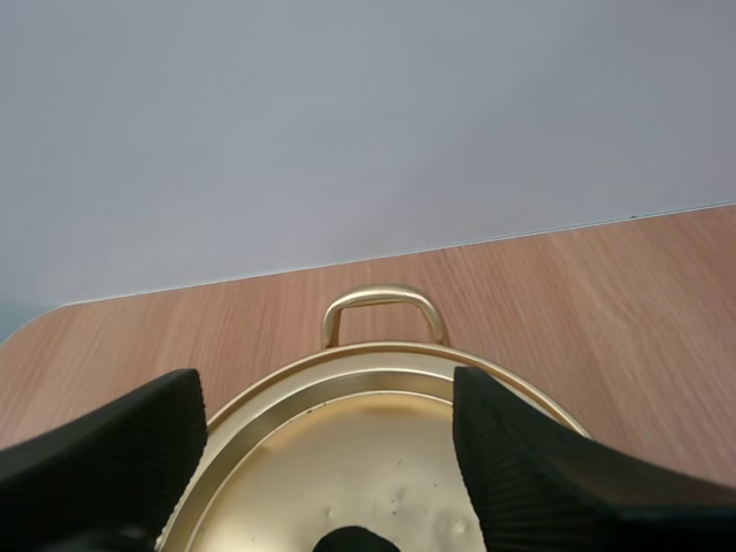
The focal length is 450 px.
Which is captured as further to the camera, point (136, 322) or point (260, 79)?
point (136, 322)

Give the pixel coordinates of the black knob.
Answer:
[355, 538]

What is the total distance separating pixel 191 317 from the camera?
12.85 inches

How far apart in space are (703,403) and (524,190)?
0.501 feet

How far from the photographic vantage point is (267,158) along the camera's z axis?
265mm

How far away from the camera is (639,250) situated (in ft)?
0.955

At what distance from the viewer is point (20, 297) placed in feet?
1.154

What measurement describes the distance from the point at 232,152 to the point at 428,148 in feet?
0.376

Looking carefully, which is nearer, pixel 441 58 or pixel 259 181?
pixel 441 58

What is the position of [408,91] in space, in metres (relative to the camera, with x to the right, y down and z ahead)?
(0.017, -0.098, 0.238)

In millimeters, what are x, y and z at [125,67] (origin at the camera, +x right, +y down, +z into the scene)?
(-125, -104, 221)

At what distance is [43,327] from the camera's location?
13.76 inches

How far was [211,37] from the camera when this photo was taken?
21.3cm

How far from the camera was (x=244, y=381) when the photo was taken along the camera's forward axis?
0.280 metres

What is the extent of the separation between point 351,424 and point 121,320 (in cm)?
25.0

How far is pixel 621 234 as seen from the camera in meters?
0.303

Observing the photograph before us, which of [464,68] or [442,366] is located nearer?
[442,366]

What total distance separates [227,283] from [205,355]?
6.5 cm
